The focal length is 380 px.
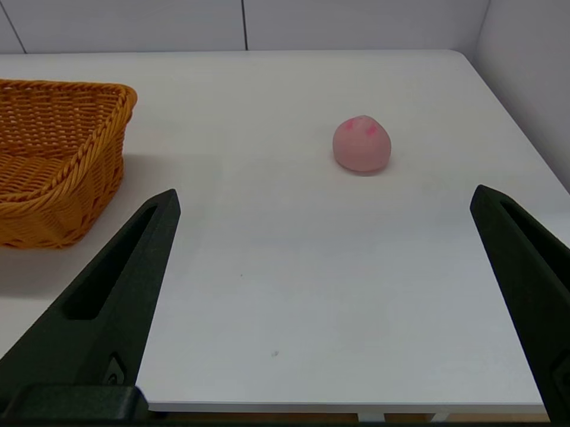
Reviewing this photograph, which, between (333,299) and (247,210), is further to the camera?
(247,210)

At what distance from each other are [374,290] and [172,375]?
0.155 m

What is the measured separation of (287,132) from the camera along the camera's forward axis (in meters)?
0.460

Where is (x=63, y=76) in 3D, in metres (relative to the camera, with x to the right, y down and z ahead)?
(-0.339, -0.210, 0.590)

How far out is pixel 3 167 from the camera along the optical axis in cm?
41.3

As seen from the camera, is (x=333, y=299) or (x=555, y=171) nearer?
(x=333, y=299)

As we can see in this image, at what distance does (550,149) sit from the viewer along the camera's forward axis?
1.417 feet

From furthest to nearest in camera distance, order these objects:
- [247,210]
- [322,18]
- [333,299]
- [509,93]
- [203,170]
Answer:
[322,18] > [509,93] > [203,170] > [247,210] > [333,299]

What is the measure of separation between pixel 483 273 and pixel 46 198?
0.334 meters

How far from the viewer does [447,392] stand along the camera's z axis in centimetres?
23.4

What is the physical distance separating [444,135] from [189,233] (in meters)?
0.312

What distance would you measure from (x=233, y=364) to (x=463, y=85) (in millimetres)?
491

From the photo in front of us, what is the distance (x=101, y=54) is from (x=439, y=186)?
1.931 feet

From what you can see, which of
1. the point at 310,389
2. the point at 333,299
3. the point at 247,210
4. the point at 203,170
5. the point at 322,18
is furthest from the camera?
the point at 322,18

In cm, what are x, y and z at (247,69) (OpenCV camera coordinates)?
(-5.8, -22.2, 59.3)

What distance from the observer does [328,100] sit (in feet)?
1.687

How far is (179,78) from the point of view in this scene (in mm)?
577

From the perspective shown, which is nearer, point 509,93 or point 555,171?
point 555,171

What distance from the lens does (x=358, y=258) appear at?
12.36 inches

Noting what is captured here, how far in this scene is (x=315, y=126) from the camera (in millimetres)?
467

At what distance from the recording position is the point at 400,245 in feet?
1.061

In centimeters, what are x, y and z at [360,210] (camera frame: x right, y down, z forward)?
(7.0, -0.2, 35.6)

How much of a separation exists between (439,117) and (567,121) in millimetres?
132
